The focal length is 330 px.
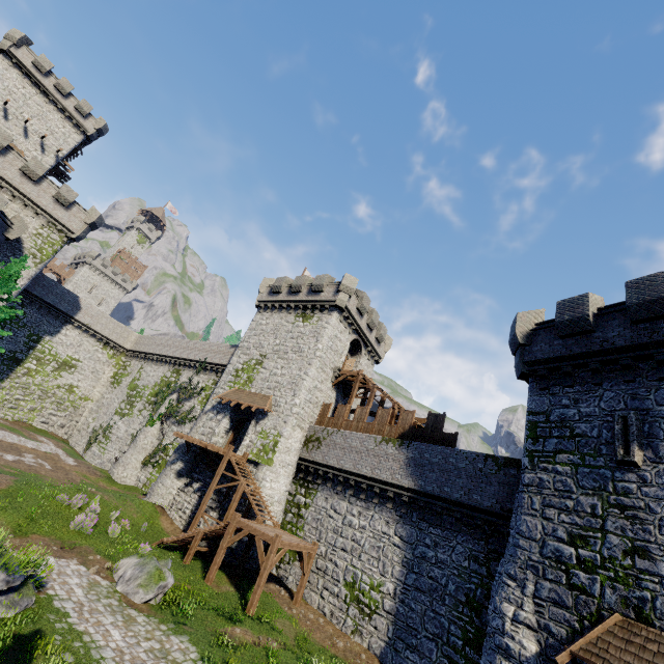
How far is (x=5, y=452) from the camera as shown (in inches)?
1024

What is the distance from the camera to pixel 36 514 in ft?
53.0

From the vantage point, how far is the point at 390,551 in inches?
693

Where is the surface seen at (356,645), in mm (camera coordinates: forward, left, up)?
(15859, -1165, -14992)

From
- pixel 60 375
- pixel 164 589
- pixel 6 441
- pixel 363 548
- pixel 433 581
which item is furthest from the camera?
pixel 60 375

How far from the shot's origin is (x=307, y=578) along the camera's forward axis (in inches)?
722

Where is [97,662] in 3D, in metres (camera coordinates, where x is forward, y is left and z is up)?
(8.94, 6.33, -8.90)

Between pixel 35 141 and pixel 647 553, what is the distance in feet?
203

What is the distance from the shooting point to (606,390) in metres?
12.7

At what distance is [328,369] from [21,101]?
159 ft

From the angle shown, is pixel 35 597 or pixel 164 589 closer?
pixel 35 597

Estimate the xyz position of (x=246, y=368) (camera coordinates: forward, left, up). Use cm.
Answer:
(3008, 775, -334)

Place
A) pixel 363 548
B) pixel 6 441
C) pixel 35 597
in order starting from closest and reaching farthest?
pixel 35 597 → pixel 363 548 → pixel 6 441

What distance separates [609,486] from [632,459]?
116 cm

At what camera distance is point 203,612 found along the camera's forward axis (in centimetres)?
1397

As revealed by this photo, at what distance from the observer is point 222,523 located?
1847cm

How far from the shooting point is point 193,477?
2612cm

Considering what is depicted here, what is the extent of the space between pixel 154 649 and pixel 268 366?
1982 centimetres

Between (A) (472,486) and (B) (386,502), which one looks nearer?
(A) (472,486)

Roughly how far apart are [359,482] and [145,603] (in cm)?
1224

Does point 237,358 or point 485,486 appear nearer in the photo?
point 485,486

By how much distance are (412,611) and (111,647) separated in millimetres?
12295

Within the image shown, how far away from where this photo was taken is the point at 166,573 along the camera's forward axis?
13922 mm
